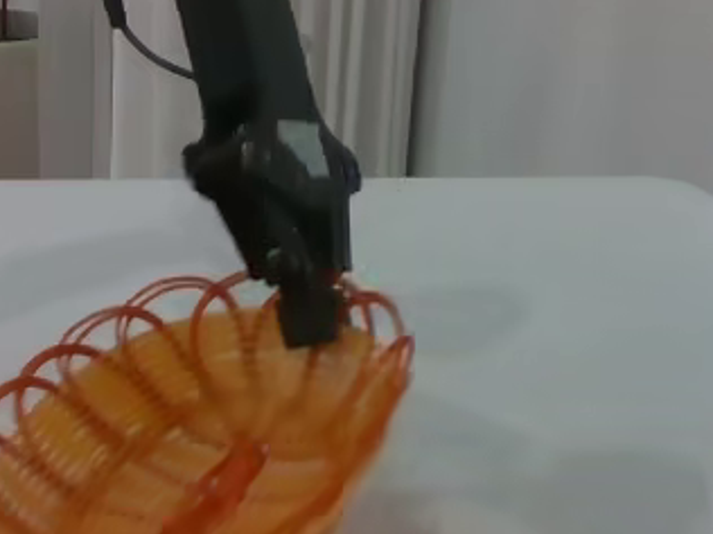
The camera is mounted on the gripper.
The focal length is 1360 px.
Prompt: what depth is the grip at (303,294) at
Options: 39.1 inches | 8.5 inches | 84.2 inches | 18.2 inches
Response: 18.2 inches

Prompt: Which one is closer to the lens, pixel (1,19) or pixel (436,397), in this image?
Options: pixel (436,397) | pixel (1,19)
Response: pixel (436,397)

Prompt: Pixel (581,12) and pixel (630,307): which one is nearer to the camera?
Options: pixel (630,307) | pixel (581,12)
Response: pixel (630,307)

